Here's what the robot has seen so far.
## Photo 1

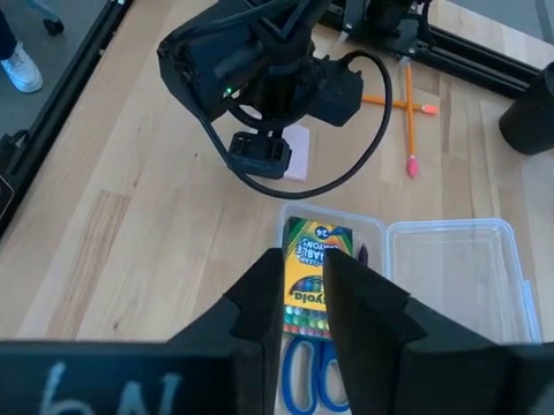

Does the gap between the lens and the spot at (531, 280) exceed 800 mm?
no
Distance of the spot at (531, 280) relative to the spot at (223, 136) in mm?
452 mm
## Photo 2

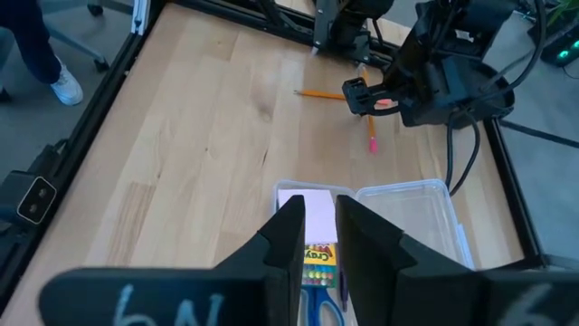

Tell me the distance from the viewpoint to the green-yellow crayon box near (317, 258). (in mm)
363 mm
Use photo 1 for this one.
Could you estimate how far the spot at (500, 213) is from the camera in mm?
540 mm
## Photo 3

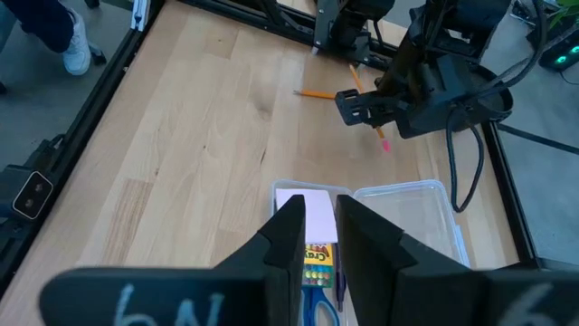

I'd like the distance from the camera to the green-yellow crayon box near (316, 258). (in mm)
364 mm
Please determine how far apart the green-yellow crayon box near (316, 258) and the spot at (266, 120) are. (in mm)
240 mm
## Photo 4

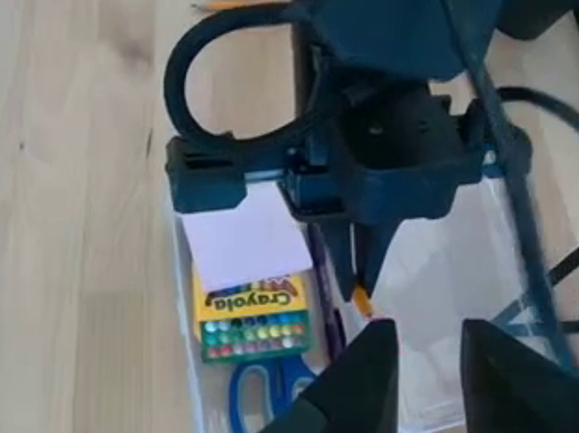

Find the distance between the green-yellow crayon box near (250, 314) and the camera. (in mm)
403 mm
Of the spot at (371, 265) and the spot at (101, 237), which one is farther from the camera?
the spot at (101, 237)
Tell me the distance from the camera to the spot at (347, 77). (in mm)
249 mm
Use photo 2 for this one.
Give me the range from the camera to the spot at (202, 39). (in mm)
535 mm
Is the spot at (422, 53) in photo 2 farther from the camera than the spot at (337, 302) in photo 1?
yes
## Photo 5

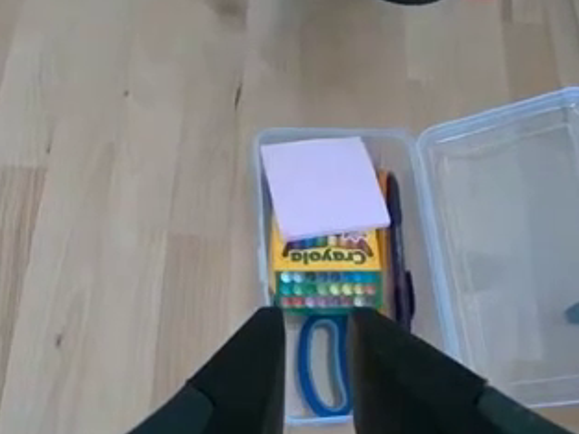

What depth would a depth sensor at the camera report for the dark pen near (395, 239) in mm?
464 mm
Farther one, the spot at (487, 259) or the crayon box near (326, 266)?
the spot at (487, 259)
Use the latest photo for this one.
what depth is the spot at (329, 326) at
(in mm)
426 mm
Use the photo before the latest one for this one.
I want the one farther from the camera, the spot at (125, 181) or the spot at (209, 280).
the spot at (125, 181)
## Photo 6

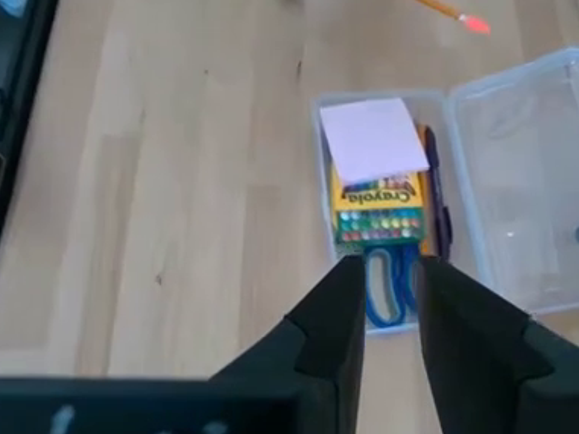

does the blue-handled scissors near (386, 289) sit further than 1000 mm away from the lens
no
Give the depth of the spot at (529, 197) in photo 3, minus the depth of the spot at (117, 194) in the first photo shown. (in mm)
1458 mm
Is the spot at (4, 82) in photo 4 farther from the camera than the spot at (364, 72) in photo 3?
no
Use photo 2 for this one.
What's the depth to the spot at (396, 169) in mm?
530 mm
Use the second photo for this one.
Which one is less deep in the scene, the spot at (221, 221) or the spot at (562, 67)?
the spot at (221, 221)
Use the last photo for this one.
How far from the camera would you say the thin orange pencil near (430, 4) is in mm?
513 mm
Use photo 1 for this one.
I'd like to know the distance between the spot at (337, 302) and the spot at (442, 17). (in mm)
755 mm
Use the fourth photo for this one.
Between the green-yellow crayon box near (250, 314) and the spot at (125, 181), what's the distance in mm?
152 mm
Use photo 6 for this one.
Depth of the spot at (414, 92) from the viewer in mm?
479 mm
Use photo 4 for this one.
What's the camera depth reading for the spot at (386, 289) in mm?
482 mm
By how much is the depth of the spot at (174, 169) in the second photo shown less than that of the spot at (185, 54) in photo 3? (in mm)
96 mm
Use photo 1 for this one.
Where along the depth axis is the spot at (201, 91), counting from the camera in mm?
268 mm
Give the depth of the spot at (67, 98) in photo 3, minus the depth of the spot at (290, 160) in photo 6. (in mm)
795 mm
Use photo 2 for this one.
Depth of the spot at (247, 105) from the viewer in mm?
496 mm
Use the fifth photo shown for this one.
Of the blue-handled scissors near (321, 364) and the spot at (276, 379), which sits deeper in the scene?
the blue-handled scissors near (321, 364)
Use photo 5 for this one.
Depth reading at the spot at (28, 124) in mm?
450 mm
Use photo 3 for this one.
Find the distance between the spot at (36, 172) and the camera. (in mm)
306 mm
